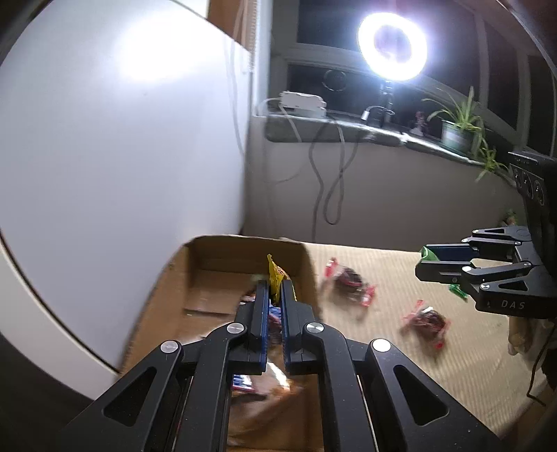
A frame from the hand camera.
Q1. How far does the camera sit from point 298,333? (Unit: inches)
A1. 3.1 in.

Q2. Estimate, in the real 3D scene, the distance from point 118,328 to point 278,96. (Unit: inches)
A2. 53.6 in.

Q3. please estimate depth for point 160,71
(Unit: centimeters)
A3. 15.6 cm.

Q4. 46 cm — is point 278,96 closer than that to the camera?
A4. No.

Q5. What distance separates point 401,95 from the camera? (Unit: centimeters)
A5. 100.4 cm.

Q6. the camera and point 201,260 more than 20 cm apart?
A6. Yes.

